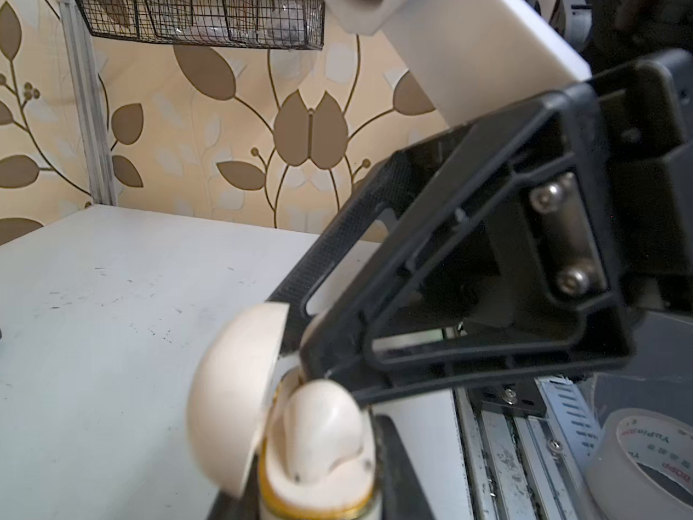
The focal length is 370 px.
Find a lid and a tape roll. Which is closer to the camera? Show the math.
Lid: pixel (236, 428), depth ~ 6.8 cm
Tape roll: pixel (659, 444), depth ~ 30.0 cm
Compare the depths: 6.8 < 30.0
Answer: lid
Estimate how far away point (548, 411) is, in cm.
35.9
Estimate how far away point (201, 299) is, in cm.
49.8
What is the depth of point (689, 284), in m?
0.089
